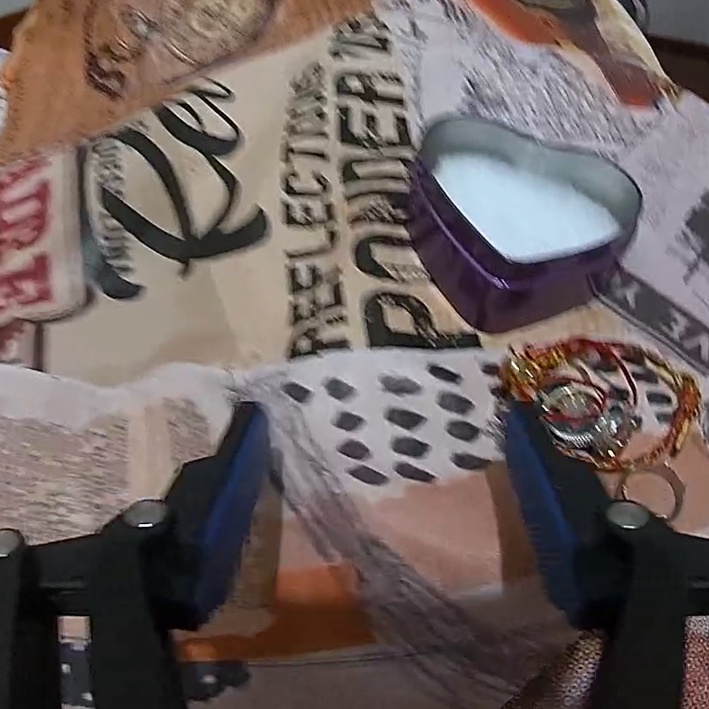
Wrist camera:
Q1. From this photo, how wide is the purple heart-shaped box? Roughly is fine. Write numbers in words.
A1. nine centimetres

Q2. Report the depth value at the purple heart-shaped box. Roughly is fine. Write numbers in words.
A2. seventeen centimetres

